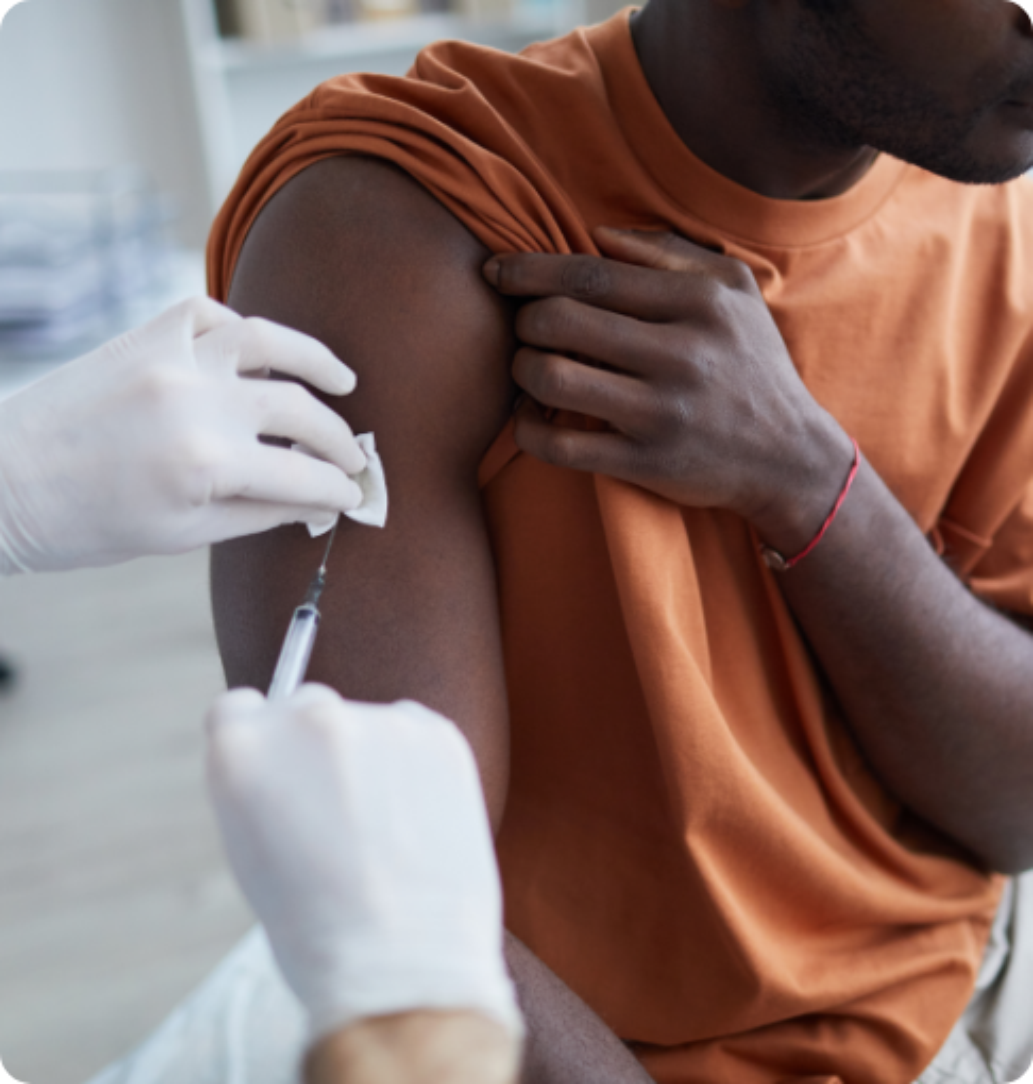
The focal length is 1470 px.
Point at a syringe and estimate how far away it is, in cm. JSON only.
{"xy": [300, 634], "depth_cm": 50.5}
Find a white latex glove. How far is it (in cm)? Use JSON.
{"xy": [362, 855], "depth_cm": 43.8}
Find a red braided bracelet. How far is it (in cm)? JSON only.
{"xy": [823, 530], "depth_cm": 58.7}
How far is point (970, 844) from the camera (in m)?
0.67
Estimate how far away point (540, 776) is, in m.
0.63
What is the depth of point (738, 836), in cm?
60.0
